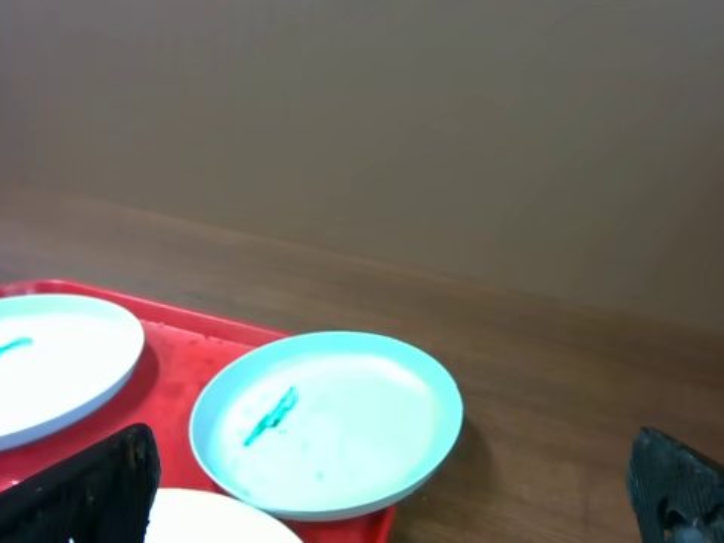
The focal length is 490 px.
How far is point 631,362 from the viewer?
1.573 ft

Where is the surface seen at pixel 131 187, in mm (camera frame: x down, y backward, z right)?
(-122, -733, -333)

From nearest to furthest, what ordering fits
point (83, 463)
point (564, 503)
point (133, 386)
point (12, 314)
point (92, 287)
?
point (83, 463) → point (564, 503) → point (133, 386) → point (12, 314) → point (92, 287)

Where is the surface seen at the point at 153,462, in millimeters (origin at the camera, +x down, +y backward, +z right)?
(37, -97, -40)

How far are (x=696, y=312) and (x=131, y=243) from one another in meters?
0.688

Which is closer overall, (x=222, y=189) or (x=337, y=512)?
(x=337, y=512)

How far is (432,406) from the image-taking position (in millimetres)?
359

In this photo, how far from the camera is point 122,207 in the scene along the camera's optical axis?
0.740 meters

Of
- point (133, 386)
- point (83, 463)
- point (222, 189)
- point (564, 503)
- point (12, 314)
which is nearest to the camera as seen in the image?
point (83, 463)

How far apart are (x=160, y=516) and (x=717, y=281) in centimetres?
58.6

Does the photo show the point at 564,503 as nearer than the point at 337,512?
No

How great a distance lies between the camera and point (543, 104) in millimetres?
519

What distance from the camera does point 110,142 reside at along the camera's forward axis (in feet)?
2.343

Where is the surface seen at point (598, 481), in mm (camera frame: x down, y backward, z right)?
(149, -334, 167)

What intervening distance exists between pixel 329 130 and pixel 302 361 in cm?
31.8

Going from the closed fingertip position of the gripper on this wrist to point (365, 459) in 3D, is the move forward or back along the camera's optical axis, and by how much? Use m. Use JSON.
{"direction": "forward", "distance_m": 0.225}

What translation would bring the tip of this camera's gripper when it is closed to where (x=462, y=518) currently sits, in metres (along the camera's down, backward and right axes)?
(0.119, -0.206, 0.057)

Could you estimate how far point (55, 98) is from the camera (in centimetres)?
71.7

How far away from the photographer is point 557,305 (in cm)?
58.0

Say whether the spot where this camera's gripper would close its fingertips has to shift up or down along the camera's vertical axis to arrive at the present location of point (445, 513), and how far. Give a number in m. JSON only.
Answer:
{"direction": "down", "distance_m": 0.117}

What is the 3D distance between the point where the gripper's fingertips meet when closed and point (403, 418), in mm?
271

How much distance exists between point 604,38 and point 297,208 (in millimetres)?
408

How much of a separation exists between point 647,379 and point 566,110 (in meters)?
0.290

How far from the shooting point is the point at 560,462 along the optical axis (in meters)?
0.349

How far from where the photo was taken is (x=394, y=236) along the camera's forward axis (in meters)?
0.631

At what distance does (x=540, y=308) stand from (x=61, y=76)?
71.4 centimetres

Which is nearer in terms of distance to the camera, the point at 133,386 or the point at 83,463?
the point at 83,463
